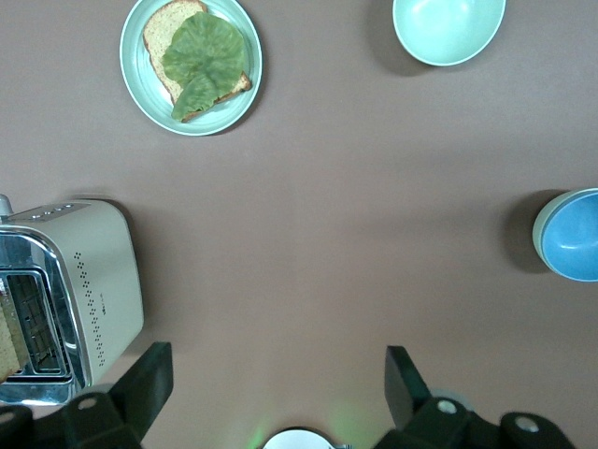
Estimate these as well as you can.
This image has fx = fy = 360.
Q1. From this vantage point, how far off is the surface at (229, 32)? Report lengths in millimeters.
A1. 478 mm

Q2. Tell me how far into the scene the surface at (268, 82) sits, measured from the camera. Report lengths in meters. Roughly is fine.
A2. 0.52 m

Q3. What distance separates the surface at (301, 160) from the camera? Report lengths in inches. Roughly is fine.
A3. 22 in

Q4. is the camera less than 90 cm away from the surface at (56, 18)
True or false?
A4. True

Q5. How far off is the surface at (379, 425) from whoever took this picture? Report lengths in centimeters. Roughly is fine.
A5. 68 cm

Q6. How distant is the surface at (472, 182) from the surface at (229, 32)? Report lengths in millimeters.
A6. 410 mm

